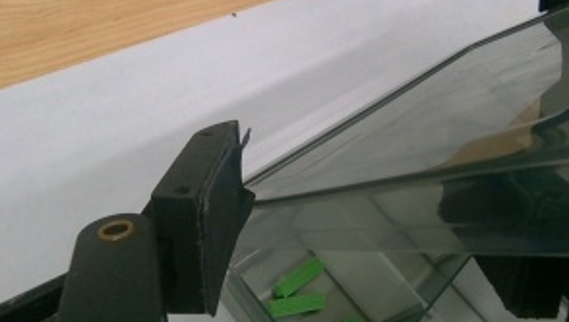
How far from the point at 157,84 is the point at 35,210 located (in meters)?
0.09

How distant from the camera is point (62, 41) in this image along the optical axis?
25.1 cm

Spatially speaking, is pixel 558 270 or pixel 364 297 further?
pixel 364 297

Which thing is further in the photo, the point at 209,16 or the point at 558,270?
the point at 209,16

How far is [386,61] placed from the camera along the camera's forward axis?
0.948 ft

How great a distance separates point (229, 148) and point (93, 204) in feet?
0.38

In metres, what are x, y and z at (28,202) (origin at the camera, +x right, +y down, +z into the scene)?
(-0.106, 0.017, 0.177)

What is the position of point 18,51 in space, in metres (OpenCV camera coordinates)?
(-0.149, -0.062, 0.239)

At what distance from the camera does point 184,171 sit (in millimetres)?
85

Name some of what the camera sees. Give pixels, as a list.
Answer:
- lid (473,130)

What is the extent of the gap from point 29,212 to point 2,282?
0.094 feet

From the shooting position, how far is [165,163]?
20.3 cm

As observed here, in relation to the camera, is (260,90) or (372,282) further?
(260,90)

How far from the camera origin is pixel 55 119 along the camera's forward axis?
0.658 feet

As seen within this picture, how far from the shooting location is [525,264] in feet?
0.25

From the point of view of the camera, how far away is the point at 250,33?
0.27 meters

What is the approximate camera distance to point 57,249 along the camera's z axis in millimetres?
171

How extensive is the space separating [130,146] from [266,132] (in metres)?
0.07
